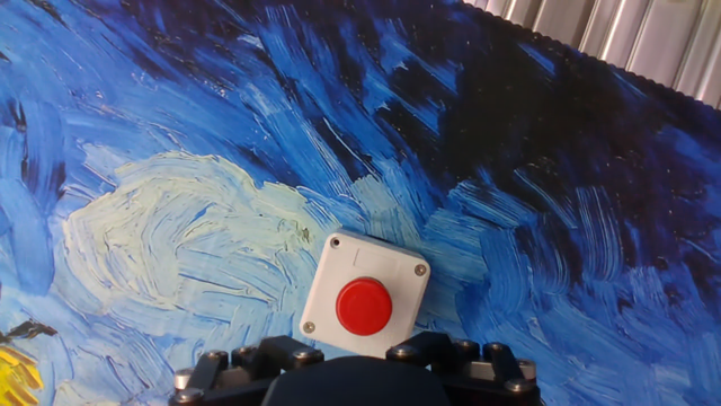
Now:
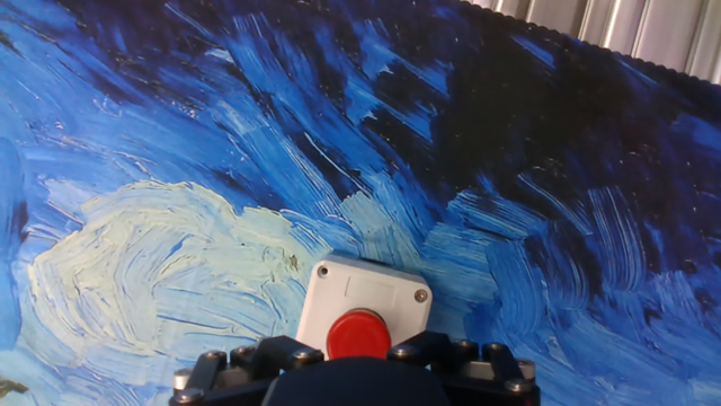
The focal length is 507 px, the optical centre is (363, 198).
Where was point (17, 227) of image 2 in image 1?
[55, 185]
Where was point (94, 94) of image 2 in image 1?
[132, 68]
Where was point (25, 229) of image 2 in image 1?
[62, 187]
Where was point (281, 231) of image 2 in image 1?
[296, 206]
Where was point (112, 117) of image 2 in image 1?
[148, 91]
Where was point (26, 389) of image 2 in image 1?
[55, 332]
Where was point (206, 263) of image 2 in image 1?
[227, 229]
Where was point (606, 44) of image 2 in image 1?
[603, 57]
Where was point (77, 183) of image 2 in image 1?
[112, 149]
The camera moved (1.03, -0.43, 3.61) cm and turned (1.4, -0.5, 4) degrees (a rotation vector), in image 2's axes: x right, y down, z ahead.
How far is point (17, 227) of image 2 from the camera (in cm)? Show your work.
Same point in image 1: (55, 185)
Lens distortion: small
Without the rotation = (55, 185) rotated by (-1.4, 0.5, -4) degrees = (61, 219)
Parallax in x = 61 − 17 = 44 px
Pixels from centre = 61 − 363 = -302 px
Depth = (focal length × move right − pixels from centre × move ahead) / parallax = (507 × 1.03 − (-302) × 3.61) / 44 = (522.21 − (-1090.22)) / 44 = 1612.43 / 44 = 36.6 cm
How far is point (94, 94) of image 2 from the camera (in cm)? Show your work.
Same point in image 1: (132, 68)
Lens distortion: small
Without the rotation = (132, 68) rotated by (-1.4, 0.5, -4) degrees = (131, 98)
Parallax in x = 131 − 94 = 37 px
Pixels from centre = 131 − 363 = -232 px
Depth = (focal length × move right − pixels from centre × move ahead) / parallax = (507 × 1.03 − (-232) × 3.61) / 37 = (522.21 − (-837.52)) / 37 = 1359.73 / 37 = 36.7 cm
